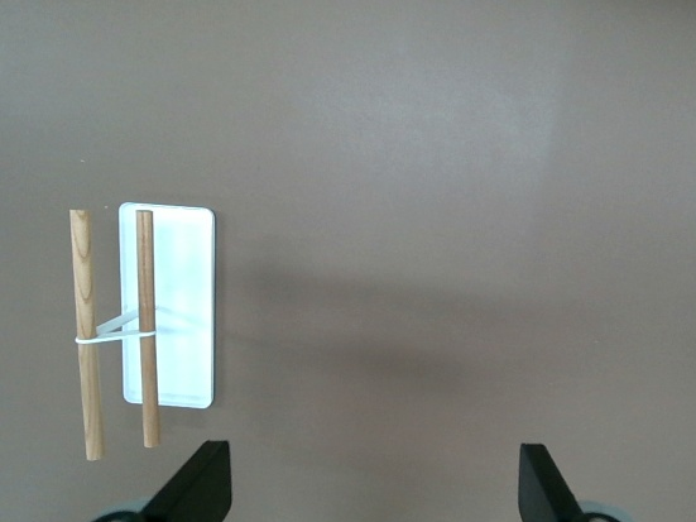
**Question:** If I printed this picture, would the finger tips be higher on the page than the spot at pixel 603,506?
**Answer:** Yes.

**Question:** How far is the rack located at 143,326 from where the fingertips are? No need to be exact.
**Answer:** 39 centimeters away.

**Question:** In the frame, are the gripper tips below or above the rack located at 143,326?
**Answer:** In the frame, the gripper tips are below the rack located at 143,326.

